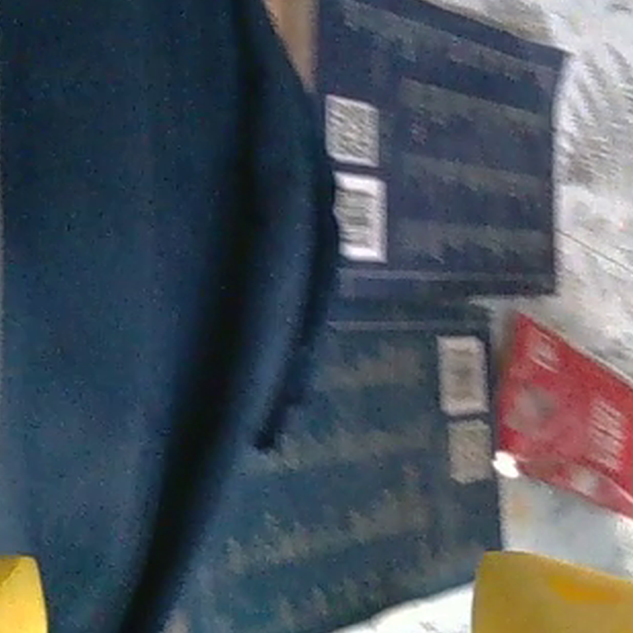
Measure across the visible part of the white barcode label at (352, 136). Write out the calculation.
Real size ≈ 2.5 cm
Edge pixels: (352, 101), (352, 162)
Size in pixels = 162 - 101 = 61 px
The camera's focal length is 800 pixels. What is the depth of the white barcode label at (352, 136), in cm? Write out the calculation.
Depth = focal length × real size / size in pixels = 800 × 2.5 / 61 = 32.8 cm
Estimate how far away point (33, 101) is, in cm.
15.1
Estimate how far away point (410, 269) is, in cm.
34.6
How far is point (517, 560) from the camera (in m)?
0.085
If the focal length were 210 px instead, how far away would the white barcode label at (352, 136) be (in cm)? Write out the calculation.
Depth = focal length × real size / size in pixels = 210 × 2.5 / 61 = 8.6 cm
